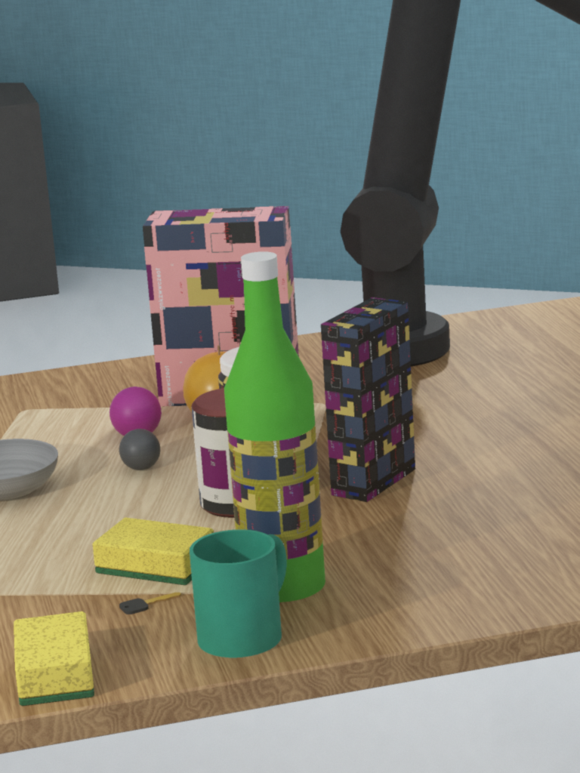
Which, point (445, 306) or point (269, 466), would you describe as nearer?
point (269, 466)

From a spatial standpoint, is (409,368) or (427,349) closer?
(409,368)

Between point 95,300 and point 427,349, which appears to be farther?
point 95,300

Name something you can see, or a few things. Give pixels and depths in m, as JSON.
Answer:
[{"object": "ball", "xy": [140, 449], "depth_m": 1.980}, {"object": "key", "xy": [143, 604], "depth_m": 1.697}]

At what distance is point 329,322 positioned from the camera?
1.852 metres

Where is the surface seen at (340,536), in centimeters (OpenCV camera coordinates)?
(4.8, 14.0, 181.5)

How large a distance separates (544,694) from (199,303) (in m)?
1.080

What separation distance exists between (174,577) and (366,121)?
3327mm

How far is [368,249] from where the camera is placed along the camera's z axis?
7.314 feet

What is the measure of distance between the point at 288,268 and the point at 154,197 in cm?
315.4

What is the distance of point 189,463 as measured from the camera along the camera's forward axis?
2015mm

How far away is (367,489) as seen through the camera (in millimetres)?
1884

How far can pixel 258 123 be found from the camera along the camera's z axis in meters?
5.056

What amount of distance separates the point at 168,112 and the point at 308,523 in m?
3.590

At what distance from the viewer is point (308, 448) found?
1.657 meters

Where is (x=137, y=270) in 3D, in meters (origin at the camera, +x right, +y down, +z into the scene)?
(-0.418, -0.318, 5.334)

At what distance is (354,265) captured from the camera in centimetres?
508.5

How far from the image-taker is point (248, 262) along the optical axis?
5.290 ft
